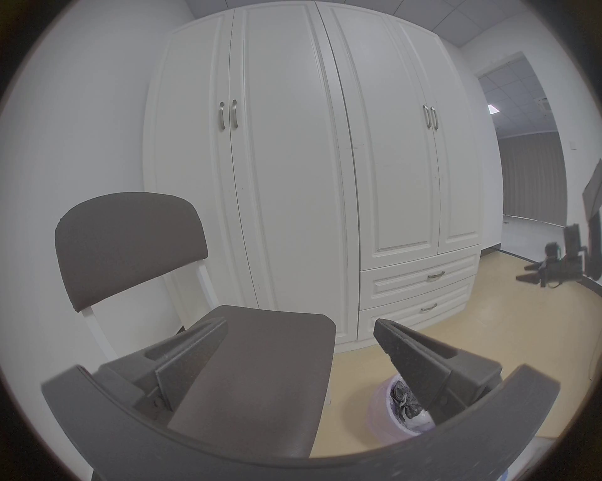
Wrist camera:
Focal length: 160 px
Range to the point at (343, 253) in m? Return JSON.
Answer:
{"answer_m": 0.569}
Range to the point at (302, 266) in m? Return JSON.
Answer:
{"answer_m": 0.571}
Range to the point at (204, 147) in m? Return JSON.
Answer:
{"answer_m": 0.458}
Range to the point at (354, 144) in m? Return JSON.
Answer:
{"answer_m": 0.486}
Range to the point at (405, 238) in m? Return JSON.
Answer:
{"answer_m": 0.572}
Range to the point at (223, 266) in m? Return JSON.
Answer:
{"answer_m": 0.556}
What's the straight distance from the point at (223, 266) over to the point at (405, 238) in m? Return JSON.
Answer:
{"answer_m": 0.700}
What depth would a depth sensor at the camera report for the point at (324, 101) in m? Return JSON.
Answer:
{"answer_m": 0.445}
